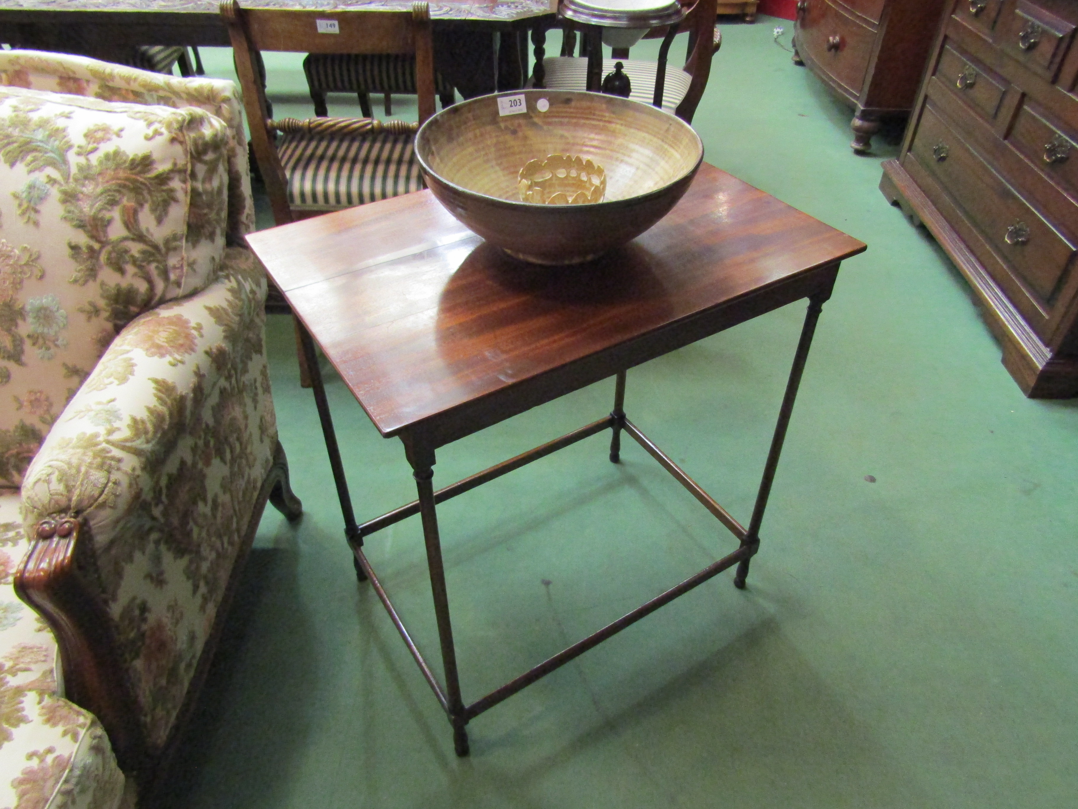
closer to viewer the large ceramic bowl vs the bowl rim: The bowl rim.
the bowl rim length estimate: 0.3m.
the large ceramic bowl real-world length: 0.4m.
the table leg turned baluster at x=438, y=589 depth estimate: 1.2m.
